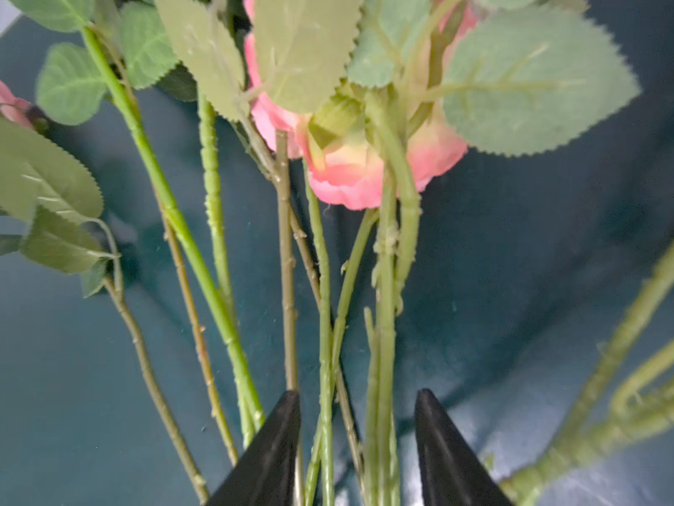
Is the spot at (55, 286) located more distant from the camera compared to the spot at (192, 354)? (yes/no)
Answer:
Yes
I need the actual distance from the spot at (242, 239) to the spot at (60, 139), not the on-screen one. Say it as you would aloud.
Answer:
One hundred sixty-four millimetres
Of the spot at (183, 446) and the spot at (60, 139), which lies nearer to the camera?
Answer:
The spot at (183, 446)
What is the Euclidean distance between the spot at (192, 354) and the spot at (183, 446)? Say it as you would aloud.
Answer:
Forty-nine millimetres
